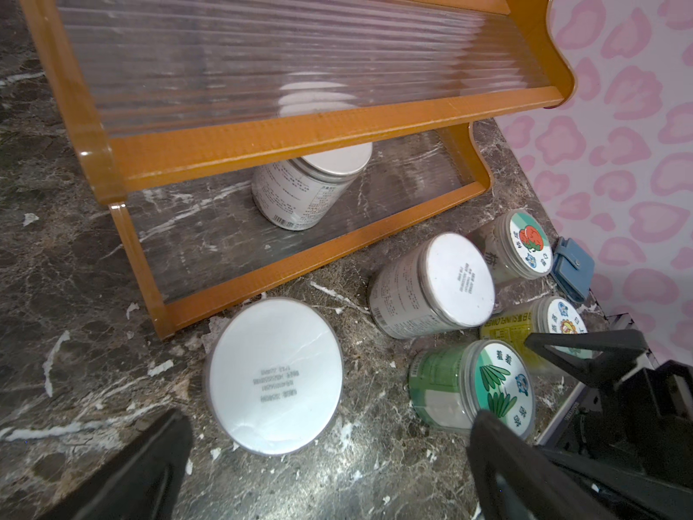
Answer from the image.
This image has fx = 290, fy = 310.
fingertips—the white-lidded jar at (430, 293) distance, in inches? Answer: Roughly 7 in.
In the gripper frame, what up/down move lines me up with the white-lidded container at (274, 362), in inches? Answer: Shift 2 in down.
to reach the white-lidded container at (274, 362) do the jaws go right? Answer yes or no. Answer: no
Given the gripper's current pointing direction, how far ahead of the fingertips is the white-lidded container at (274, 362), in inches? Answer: 3 in more.
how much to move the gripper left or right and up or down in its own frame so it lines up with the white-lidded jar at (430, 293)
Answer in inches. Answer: Move 4 in right and 2 in down.
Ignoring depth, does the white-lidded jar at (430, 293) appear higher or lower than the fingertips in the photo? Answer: The white-lidded jar at (430, 293) is higher in the photo.
